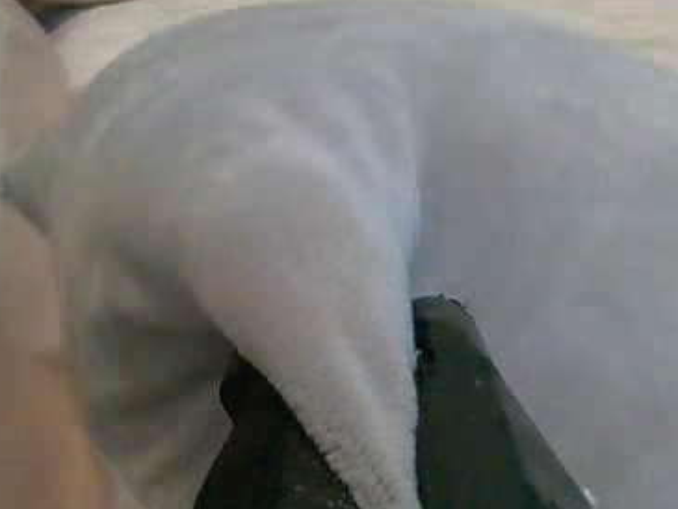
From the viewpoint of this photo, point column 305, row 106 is 9.7 centimeters away.
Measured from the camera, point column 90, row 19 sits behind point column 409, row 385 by 84.4 centimeters.
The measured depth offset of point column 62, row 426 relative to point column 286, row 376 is 28.7 centimeters.
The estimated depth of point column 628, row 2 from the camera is 73.5 centimeters.
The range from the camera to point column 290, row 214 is 7.1 centimeters.
